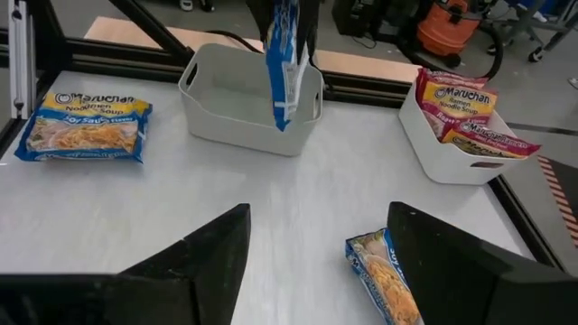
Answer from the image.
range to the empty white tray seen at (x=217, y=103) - 48.6 cm
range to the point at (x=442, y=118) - 49.8 cm
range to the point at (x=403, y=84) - 62.1 cm
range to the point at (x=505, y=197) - 47.3 cm
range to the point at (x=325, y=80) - 56.6 cm
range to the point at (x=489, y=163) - 43.4 cm
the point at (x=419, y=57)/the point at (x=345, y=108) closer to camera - the point at (x=345, y=108)
